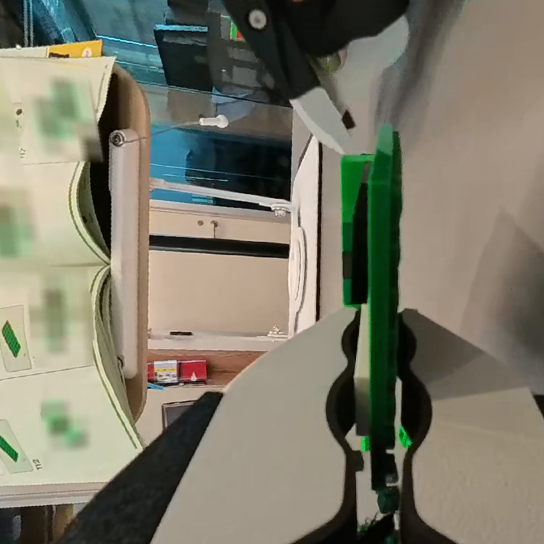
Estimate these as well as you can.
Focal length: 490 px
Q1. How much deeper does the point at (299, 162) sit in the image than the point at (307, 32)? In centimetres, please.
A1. 38.7

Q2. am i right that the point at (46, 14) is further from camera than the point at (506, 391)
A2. yes

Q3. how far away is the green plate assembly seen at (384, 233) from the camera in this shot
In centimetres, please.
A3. 7.8

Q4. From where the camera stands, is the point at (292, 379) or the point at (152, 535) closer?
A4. point at (152, 535)

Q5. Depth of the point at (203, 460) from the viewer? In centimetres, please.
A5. 8.1

